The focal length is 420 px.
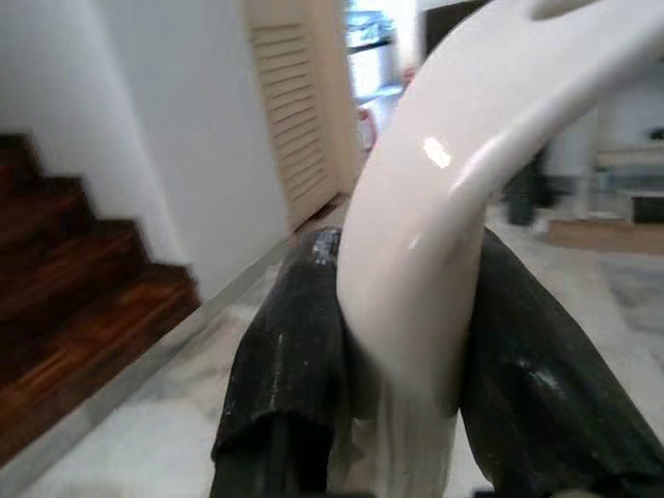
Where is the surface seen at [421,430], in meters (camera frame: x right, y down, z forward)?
(0.015, 0.032, 0.071)

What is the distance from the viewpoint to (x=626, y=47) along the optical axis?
0.072 metres

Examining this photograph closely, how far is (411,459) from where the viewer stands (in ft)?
0.244

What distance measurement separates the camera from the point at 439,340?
0.061 m

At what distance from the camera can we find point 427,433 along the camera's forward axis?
72mm

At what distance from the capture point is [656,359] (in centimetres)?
94.8

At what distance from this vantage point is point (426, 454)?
7.5 cm

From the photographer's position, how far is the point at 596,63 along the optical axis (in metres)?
0.075

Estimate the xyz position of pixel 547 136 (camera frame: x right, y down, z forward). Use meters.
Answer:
(0.043, -0.021, 0.084)

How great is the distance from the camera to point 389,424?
7.1cm

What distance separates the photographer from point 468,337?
6.4 cm
